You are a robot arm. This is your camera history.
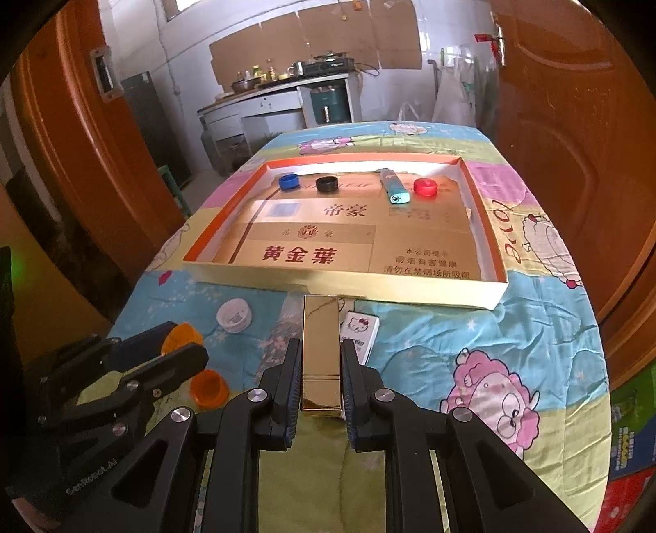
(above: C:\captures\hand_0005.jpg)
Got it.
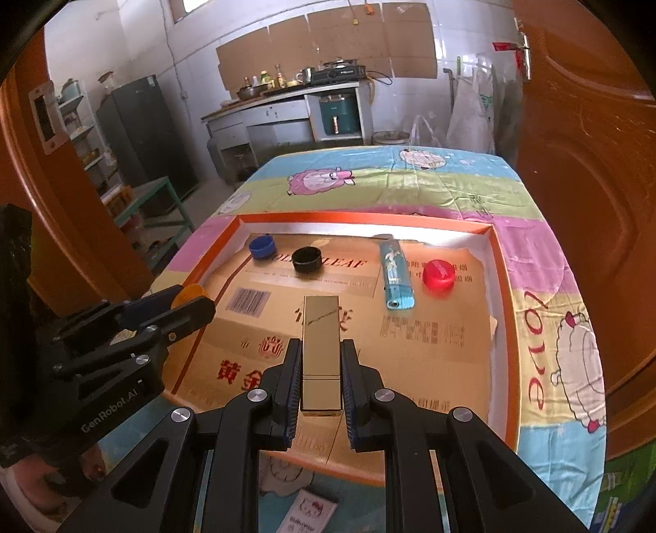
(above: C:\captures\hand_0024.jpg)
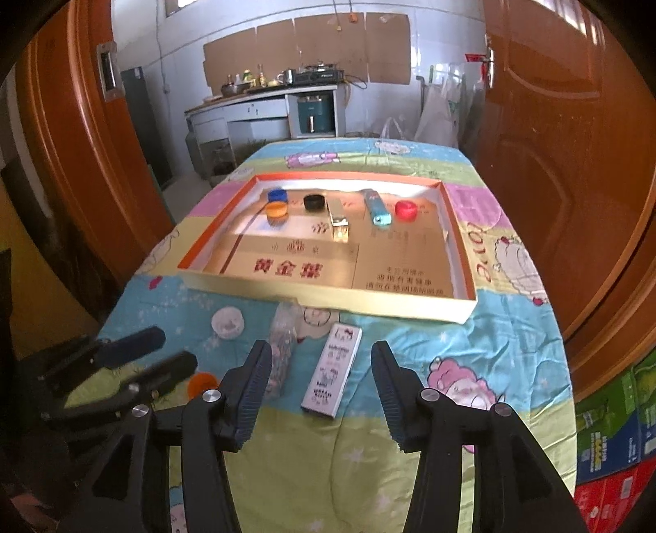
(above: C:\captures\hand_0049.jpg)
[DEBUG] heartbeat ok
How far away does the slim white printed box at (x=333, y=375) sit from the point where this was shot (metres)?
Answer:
0.179
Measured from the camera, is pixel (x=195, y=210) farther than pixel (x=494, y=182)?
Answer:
no
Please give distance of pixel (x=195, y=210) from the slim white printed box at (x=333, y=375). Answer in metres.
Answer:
0.372
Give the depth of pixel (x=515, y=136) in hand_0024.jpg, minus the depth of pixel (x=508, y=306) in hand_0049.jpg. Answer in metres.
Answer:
0.692
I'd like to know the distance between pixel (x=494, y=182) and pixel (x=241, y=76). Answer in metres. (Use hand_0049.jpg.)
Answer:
2.151
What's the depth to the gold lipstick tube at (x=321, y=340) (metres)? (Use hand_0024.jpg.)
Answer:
0.118
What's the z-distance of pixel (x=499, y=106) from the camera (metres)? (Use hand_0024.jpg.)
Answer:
0.875
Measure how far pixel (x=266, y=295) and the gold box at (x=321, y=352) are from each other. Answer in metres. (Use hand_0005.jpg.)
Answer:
0.126
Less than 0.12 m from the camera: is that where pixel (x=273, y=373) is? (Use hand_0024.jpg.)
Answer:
yes
